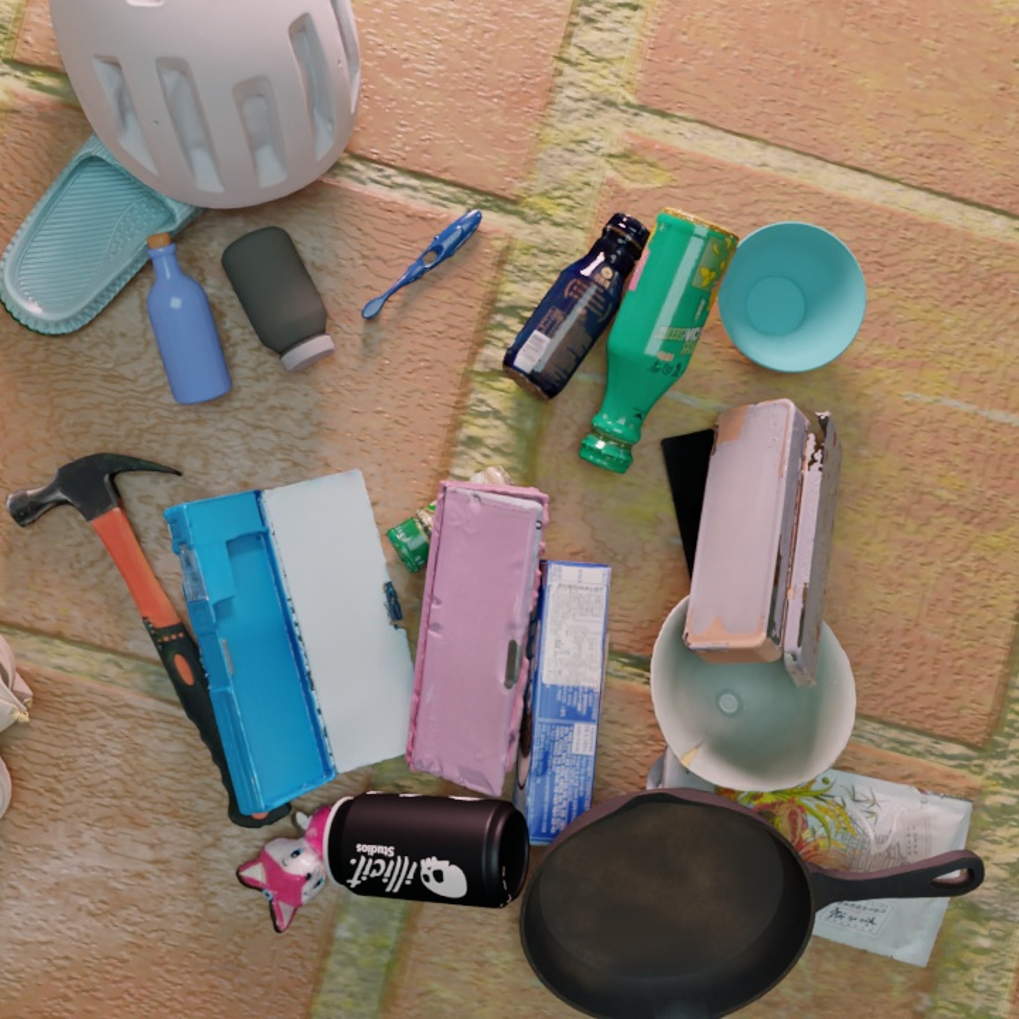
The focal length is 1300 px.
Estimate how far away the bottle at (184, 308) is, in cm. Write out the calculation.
Edge pixels: (155, 234), (206, 402)
Real size parallel to the image plane ≈ 13.8 cm
Size in pixels = sqrt((206 - 155)^2 + (402 - 234)^2) = 176 px
Distance = focal length * real size / size in pixels = 1300 * 13.8 / 176 = 101.9 cm
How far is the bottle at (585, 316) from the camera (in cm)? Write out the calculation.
Edge pixels: (640, 221), (523, 384)
Real size parallel to the image plane ≈ 16.3 cm
Size in pixels = sqrt((640 - 523)^2 + (384 - 221)^2) = 201 px
Distance = focal length * real size / size in pixels = 1300 * 16.3 / 201 = 105.4 cm
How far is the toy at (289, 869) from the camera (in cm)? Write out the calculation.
Edge pixels: (247, 886), (330, 806)
Real size parallel to the image plane ≈ 9.3 cm
Size in pixels = sqrt((330 - 247)^2 + (886 - 806)^2) = 115 px
Distance = focal length * real size / size in pixels = 1300 * 9.3 / 115 = 105.1 cm
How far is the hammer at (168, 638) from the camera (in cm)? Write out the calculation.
Edge pixels: (53, 480), (291, 810)
Real size parallel to the image plane ≈ 32.8 cm
Size in pixels = sqrt((291 - 53)^2 + (810 - 480)^2) = 407 px
Distance = focal length * real size / size in pixels = 1300 * 32.8 / 407 = 104.8 cm
